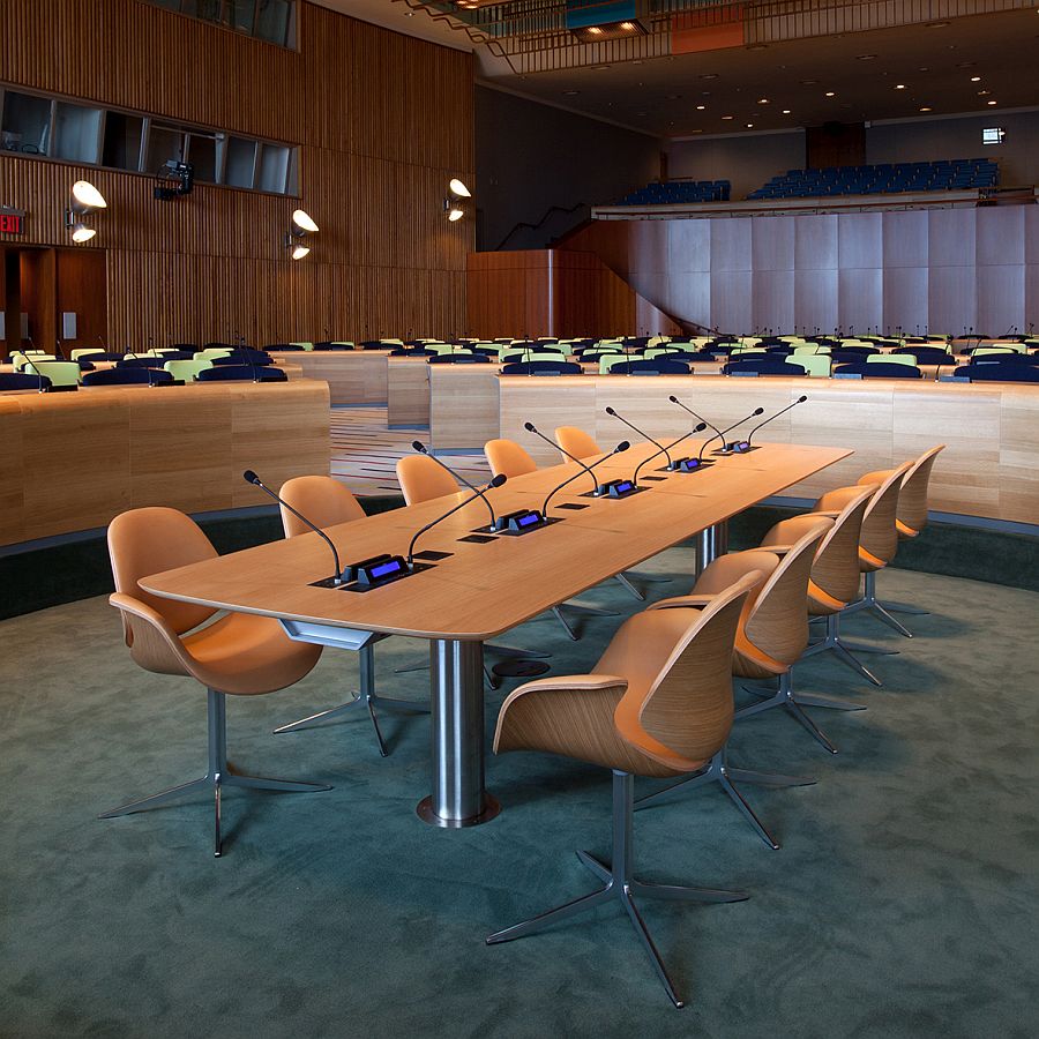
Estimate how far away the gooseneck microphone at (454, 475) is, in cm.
386.9
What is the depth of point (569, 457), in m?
4.648
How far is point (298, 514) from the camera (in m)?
3.157
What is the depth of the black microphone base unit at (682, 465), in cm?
538.7
